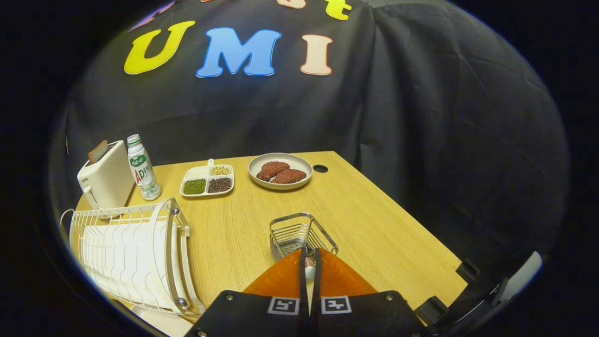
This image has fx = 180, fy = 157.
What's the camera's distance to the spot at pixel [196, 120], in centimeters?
Around 65.6 cm.
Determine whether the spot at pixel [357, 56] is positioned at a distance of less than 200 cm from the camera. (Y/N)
Y
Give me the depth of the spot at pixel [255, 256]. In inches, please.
About 10.6 in from the camera.
